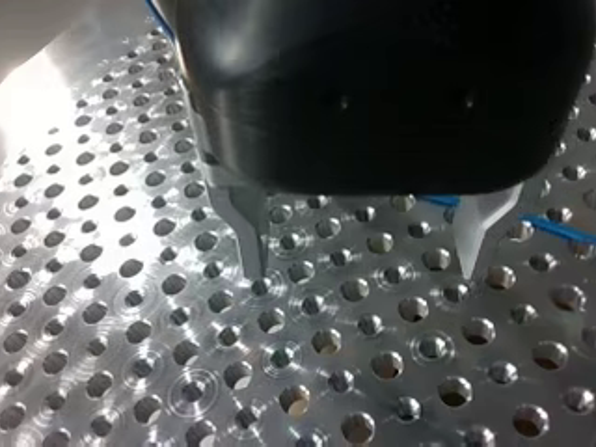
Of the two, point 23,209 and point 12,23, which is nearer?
point 23,209

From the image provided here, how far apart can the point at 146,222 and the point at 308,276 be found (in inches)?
2.85

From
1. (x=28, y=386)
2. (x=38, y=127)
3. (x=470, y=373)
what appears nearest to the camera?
(x=470, y=373)

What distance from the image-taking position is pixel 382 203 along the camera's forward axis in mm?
202

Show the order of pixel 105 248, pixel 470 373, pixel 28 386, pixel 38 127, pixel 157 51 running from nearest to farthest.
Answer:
pixel 470 373 < pixel 28 386 < pixel 105 248 < pixel 38 127 < pixel 157 51

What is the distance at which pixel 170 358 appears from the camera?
7.13 inches

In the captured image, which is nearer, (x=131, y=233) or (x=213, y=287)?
(x=213, y=287)

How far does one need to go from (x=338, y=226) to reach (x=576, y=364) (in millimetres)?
87

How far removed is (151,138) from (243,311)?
0.106 metres

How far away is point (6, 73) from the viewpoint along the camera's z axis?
0.317m

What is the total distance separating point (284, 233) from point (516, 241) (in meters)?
0.079

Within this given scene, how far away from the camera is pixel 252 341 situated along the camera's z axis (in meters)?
0.179

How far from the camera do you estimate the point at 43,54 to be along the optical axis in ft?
1.056

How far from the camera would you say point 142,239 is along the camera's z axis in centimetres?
21.8

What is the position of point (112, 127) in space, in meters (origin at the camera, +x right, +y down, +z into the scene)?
(-0.085, -0.044, 0.266)

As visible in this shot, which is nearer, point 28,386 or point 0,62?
point 28,386

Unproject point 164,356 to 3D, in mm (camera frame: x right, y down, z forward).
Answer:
(-43, 43, 182)

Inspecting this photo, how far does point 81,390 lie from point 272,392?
0.063 meters

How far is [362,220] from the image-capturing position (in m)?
0.200

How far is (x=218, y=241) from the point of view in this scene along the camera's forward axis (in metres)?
0.209

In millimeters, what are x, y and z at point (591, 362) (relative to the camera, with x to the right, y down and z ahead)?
(80, 38, 151)

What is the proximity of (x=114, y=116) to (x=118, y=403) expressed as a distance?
0.480 ft

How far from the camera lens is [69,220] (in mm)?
233
